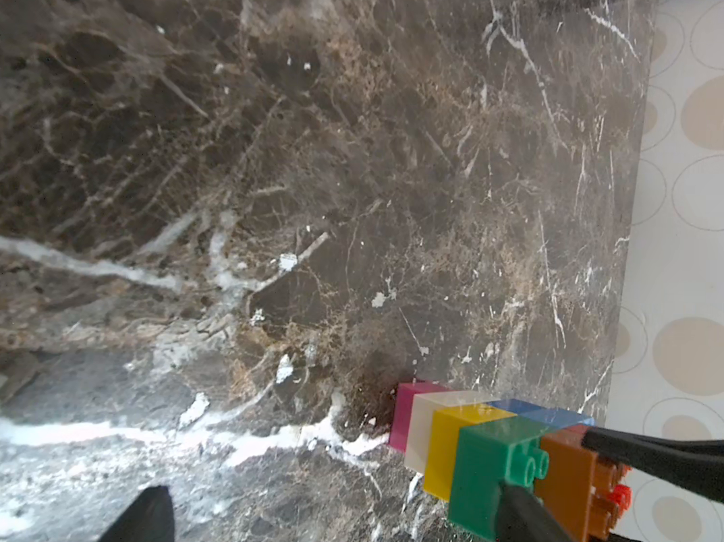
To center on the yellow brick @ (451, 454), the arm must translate right.
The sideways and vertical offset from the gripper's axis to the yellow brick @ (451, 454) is 4.5 cm to the right and 5.3 cm down.
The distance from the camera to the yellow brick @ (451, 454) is 17.2 cm.
